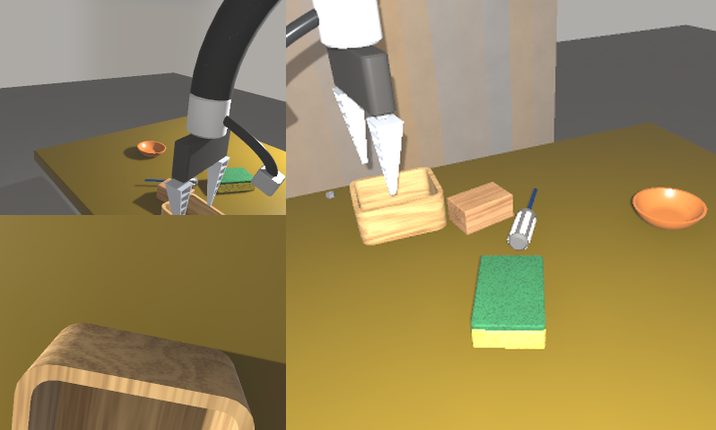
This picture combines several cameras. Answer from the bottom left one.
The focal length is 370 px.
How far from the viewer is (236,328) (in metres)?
0.153

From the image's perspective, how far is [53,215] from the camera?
0.146 meters

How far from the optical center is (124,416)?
0.167 meters

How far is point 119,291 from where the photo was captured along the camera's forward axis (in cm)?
15.2

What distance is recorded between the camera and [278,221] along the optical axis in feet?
0.454

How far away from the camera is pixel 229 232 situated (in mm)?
141
